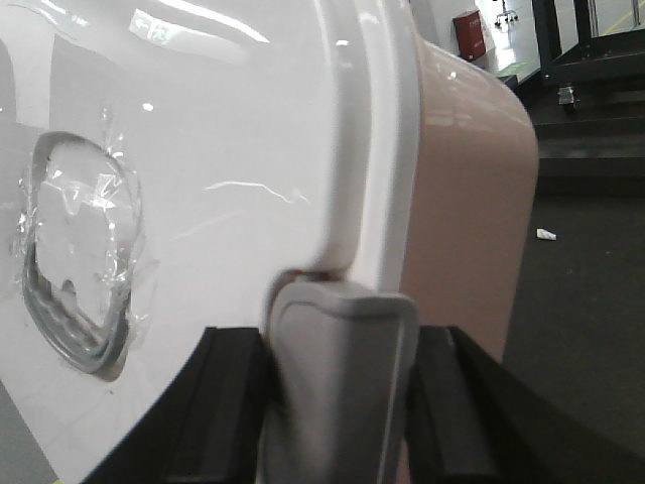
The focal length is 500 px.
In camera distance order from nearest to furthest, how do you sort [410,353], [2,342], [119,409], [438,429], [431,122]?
[438,429] → [410,353] → [431,122] → [119,409] → [2,342]

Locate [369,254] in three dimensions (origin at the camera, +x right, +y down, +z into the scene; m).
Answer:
(0.012, 0.007, 0.123)

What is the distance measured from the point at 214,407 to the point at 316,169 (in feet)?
0.209

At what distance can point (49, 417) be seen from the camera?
0.968 ft

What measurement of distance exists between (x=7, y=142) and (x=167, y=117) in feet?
0.473

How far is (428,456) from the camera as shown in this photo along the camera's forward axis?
7.7 centimetres

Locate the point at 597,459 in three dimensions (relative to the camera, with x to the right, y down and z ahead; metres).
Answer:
(0.035, 0.030, 0.064)

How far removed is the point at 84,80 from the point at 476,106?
15.1 cm

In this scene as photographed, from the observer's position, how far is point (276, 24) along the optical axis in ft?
0.435

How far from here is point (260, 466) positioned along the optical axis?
113mm

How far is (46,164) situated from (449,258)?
0.631 feet

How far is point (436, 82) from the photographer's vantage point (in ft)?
0.446

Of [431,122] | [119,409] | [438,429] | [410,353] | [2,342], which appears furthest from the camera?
[2,342]

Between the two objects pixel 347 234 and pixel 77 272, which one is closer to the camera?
pixel 347 234

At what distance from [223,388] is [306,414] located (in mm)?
24

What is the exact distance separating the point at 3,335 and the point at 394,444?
0.269 m

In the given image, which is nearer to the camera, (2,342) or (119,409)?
(119,409)

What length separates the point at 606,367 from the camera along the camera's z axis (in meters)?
0.623

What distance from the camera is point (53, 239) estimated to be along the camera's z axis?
242 millimetres

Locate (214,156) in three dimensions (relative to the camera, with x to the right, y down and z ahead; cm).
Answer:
(-3.2, -2.1, 14.9)

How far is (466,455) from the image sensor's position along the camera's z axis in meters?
0.073

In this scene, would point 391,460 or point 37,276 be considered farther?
point 37,276

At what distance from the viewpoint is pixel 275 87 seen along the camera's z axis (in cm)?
13.1
